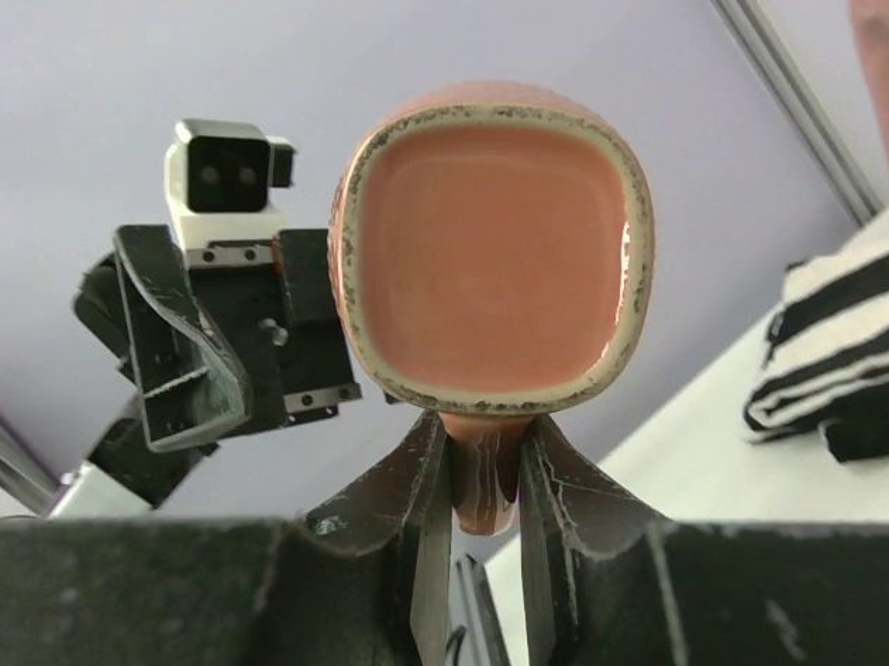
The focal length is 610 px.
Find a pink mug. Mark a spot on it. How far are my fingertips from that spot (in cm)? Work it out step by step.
Where the fingertips would meet: pixel (486, 408), depth ≈ 15.0 cm
Pink mug: pixel (493, 217), depth ≈ 9.6 cm
Forward = object depth - fingertip depth = 9.6 - 15.0 = -5.4 cm
Right of the fingertips ≈ 0.2 cm
Down from the fingertips ≈ -3.6 cm
Straight-line distance = √(forward² + right² + down²) = √((-5.4)² + 0.2² + (-3.6)²) = 6.5 cm
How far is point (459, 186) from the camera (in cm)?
9.4
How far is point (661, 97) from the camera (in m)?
0.760
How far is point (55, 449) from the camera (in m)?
0.730
